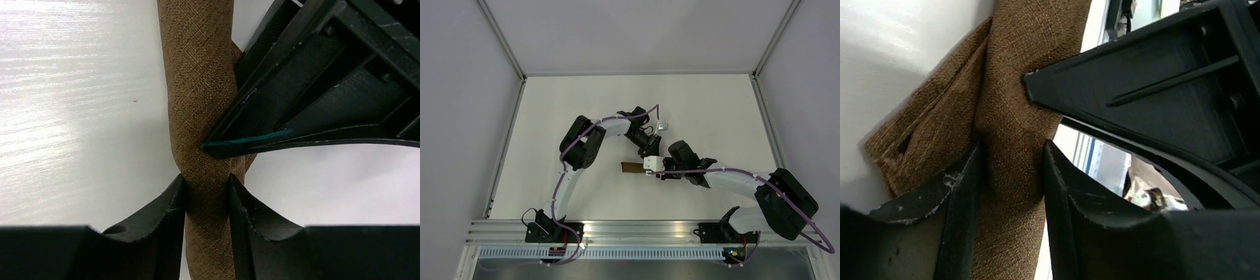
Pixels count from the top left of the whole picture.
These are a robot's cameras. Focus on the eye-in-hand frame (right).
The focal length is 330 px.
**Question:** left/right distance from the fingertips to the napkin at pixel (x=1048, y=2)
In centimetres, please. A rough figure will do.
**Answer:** Estimate: 2cm right.

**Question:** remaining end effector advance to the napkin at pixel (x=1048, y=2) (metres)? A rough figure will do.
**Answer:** 0.04m ahead.

